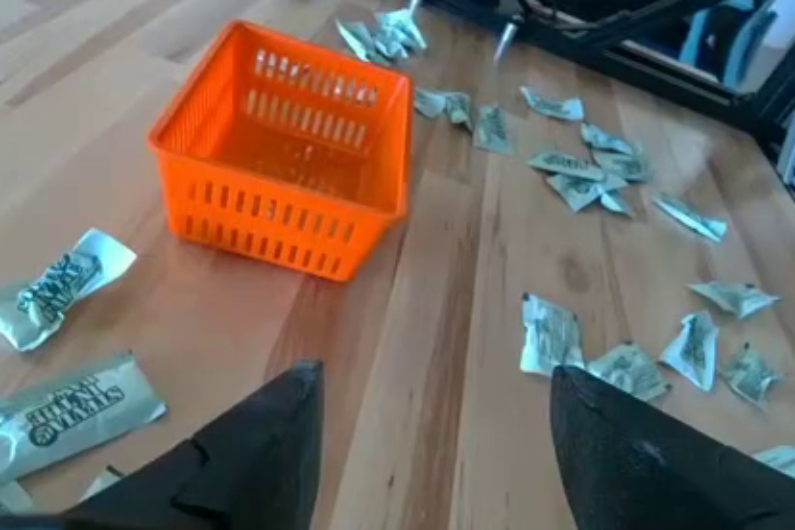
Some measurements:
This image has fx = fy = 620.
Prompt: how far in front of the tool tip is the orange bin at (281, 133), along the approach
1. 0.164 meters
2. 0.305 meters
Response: 2

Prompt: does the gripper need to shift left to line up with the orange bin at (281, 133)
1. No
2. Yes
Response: 2

